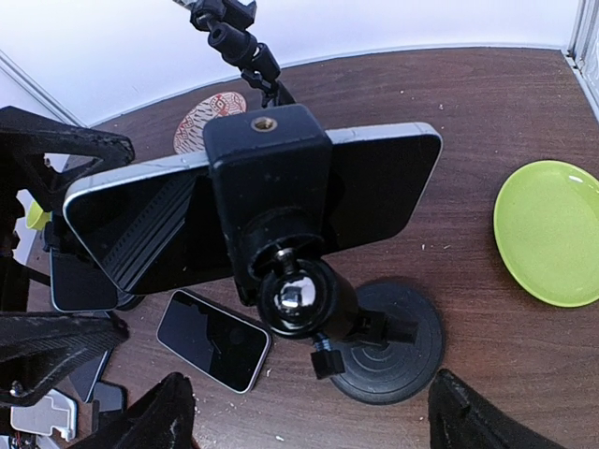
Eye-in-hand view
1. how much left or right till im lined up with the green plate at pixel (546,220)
Right by 9.3 in.
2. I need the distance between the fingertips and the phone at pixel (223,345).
Approx. 9.8 in.
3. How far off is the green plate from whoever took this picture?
Approx. 9.9 in.
